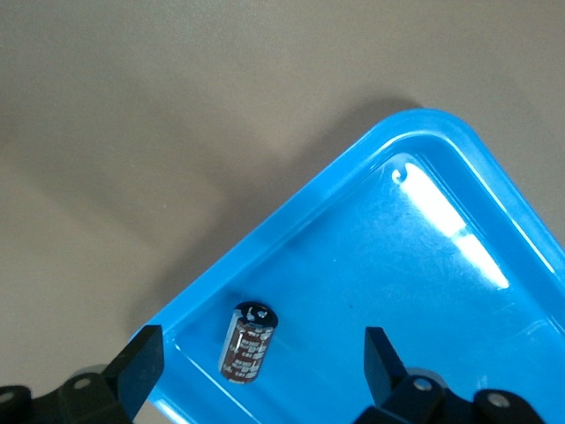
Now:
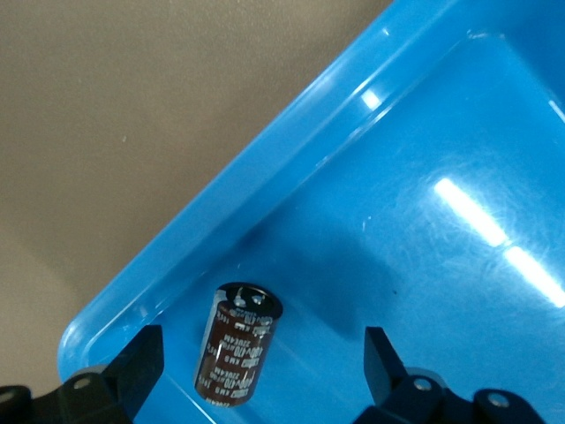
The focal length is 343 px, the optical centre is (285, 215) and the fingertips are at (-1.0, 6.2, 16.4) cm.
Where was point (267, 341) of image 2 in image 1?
[269, 341]
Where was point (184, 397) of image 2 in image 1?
[208, 379]
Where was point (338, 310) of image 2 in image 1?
[313, 318]
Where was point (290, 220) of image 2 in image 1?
[282, 261]
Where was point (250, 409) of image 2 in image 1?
[256, 385]
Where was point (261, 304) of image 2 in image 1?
[264, 317]
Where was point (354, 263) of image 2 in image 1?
[324, 288]
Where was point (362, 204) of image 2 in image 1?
[329, 252]
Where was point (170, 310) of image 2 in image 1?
[198, 321]
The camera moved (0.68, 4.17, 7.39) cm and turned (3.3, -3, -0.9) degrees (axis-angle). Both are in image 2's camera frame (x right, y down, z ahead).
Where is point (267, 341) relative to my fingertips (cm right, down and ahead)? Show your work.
Same point in image 1: (269, 341)
Lens distortion: small
Without the rotation = (269, 341) rotated by (-3.3, 3, 0.9) degrees = (285, 364)
Parallax in y = 364 - 341 = 23 px
Pixels from centre = 364 - 215 = 149 px
Depth = (focal length * move down - pixels from centre * move ahead) / parallax = (343 * 4.17 - 149 * 7.39) / 23 = (1430.31 - 1101.11) / 23 = 329.2 / 23 = 14.3 cm
Right of the camera = (x - centre x) * depth / focal length = (267 - 285) * 14.3 / 343 = -0.8 cm
Down from the camera = (y - centre y) * depth / focal length = (341 - 215) * 14.3 / 343 = 5.3 cm
From the fingertips = (right, down, depth) - fingertips = (-0.8, 5.3, 14.3) - (-1.0, 6.2, 16.4) = (0.2, -0.9, -2.1) cm
Between the fingers? maybe
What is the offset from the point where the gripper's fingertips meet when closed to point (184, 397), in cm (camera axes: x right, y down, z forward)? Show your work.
Same point in image 1: (208, 379)
Lens distortion: small
Without the rotation = (208, 379) rotated by (-3.3, 3, 0.9) degrees = (222, 401)
Parallax in x = 222 - 184 = 38 px
Pixels from centre = 222 - 285 = -63 px
Depth = (focal length * move right - pixels from centre * move ahead) / parallax = (343 * 0.68 - (-63) * 7.39) / 38 = (233.24 - (-465.57)) / 38 = 698.81 / 38 = 18.4 cm
Right of the camera = (x - centre x) * depth / focal length = (184 - 285) * 18.4 / 343 = -5.4 cm
Down from the camera = (y - centre y) * depth / focal length = (397 - 215) * 18.4 / 343 = 9.8 cm
From the fingertips = (right, down, depth) - fingertips = (-5.4, 9.8, 18.4) - (-1.0, 6.2, 16.4) = (-4.4, 3.6, 2.0) cm
Between the fingers? no
